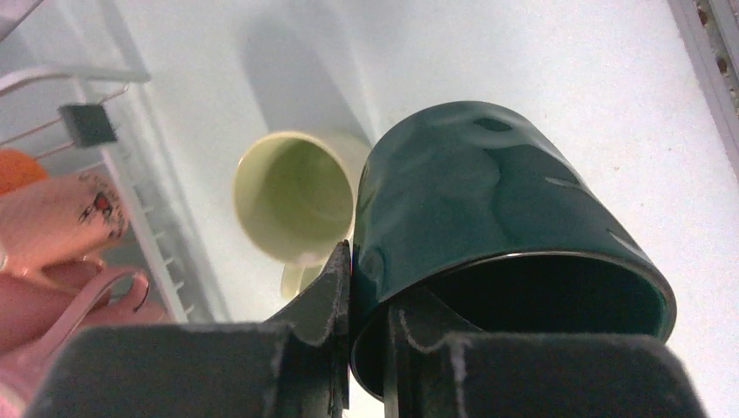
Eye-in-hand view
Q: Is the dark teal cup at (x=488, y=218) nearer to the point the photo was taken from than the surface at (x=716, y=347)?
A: Yep
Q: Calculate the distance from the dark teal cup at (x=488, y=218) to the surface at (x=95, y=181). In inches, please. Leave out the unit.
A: 13.2
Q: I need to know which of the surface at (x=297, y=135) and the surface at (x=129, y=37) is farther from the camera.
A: surface at (x=129, y=37)
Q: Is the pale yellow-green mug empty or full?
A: The pale yellow-green mug is empty.
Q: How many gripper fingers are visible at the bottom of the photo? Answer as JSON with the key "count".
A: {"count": 2}
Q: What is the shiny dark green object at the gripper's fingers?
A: A cup
